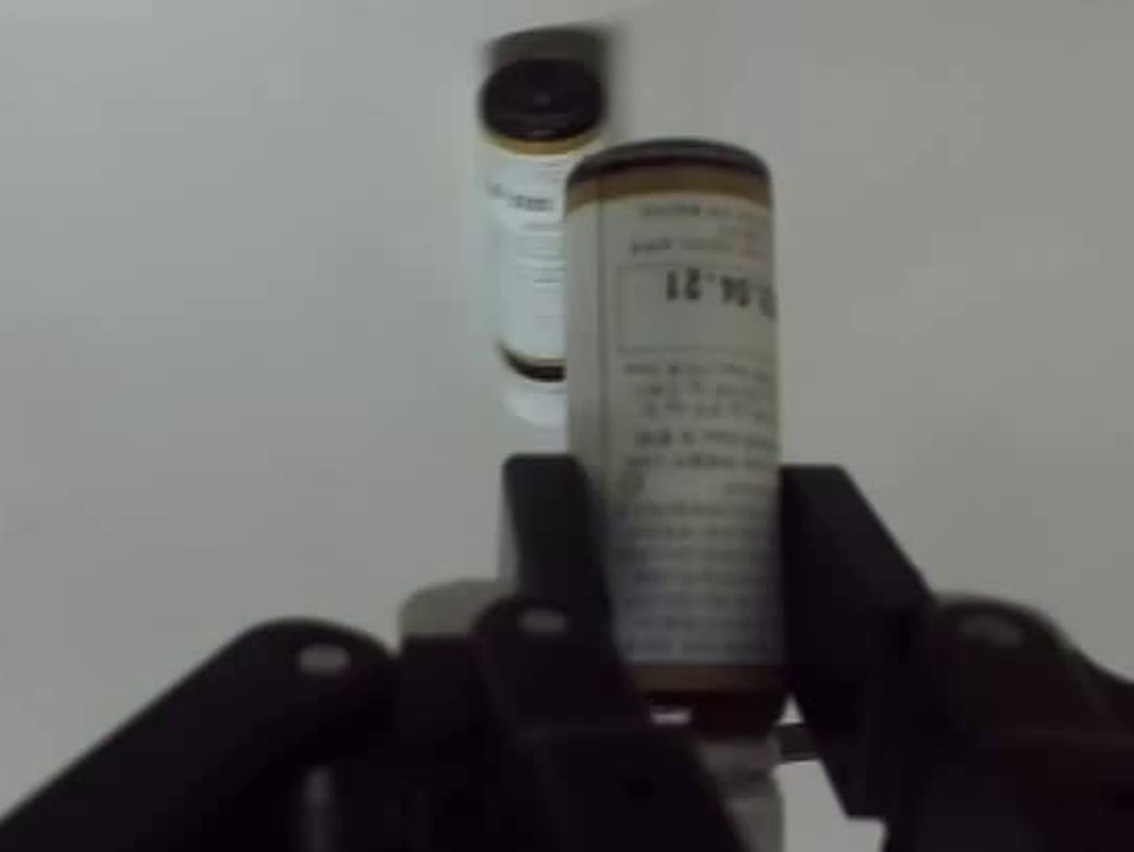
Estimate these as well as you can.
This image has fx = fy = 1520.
The physical width of the bottle near (669,383) comes out to 0.9 in.
Physically, the bottle near (669,383) is about 2.4 in in length.
